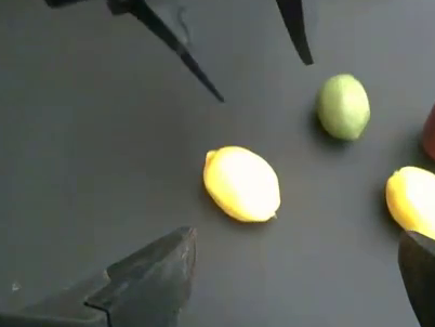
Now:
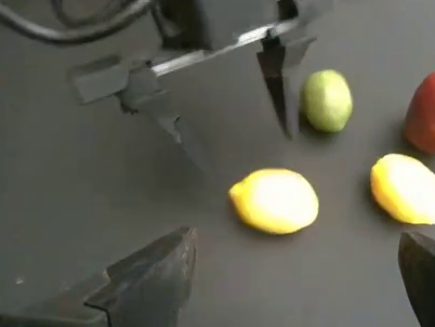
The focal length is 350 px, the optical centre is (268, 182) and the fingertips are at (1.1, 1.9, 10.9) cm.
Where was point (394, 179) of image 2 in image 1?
[411, 193]
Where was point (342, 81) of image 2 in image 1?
[360, 88]
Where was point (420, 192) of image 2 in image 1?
out of view
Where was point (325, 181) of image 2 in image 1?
[338, 190]
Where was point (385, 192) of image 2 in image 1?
[402, 207]
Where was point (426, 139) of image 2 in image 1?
out of view
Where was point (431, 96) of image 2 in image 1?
out of view
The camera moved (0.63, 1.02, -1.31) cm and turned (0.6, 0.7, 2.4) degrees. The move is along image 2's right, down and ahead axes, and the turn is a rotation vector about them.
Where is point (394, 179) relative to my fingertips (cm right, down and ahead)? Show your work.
Match in image 1: (411, 193)
Lens distortion: small, but the point shifts too little to triangulate reliably
Estimated depth ≈ 29.6 cm
Right of the camera = (x - centre x) × depth / focal length = (394 - 268) × 29.6 / 350 = 10.7 cm
Down from the camera = (y - centre y) × depth / focal length = (179 - 182) × 29.6 / 350 = -0.3 cm
From the fingertips = (right, down, depth) - fingertips = (10.7, -0.3, 29.6) - (1.1, 1.9, 10.9) = (9.6, -2.2, 18.7) cm
Would closing now pinch that exact spot? no
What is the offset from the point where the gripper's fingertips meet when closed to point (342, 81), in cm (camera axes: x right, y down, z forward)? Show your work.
Match in image 1: (360, 88)
Lens distortion: small
With the camera's turn undone = (360, 88) rotated by (-0.6, -0.7, -2.4) degrees = (351, 89)
Disparity in x = 351 - 342 = 9 px, too small to triangulate
Estimated depth ≈ 32.4 cm
Right of the camera = (x - centre x) × depth / focal length = (342 - 268) × 32.4 / 350 = 6.9 cm
Down from the camera = (y - centre y) × depth / focal length = (81 - 182) × 32.4 / 350 = -9.3 cm
From the fingertips = (right, down, depth) - fingertips = (6.9, -9.3, 32.4) - (1.1, 1.9, 10.9) = (5.8, -11.2, 21.5) cm
Would closing now pinch that exact spot? no
